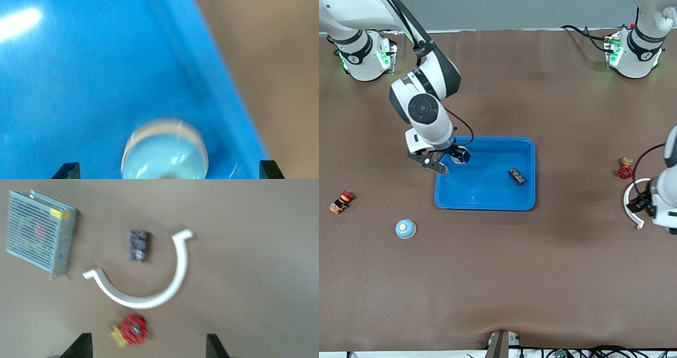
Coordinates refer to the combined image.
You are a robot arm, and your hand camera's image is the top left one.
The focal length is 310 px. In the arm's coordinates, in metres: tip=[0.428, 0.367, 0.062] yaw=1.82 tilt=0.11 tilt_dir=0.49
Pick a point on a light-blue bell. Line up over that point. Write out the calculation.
Light-blue bell: at (166, 165)
Spot straight below the gripper: (171, 125)
Gap right in the picture ≈ -0.004 m
Gap up in the picture ≈ -0.017 m
Picture right, in the arm's axes = (cos(yaw), sin(yaw)) = (cos(1.82), sin(1.82)) = (-0.247, 0.969)
Picture up, in the arm's axes = (-sin(yaw), cos(yaw)) = (-0.969, -0.247)
Move = gap right * picture right + gap up * picture up = -0.004 * (-0.247, 0.969) + (-0.017) * (-0.969, -0.247) = (0.017, 0.000) m
Target = tip + move = (0.428, 0.367) + (0.017, 0.000) = (0.445, 0.367) m
Length of the move = sqrt(0.017^2 + 0.000^2) = 0.017 m
Lined up already (within 0.02 m)? 0.017 < 0.02, so yes
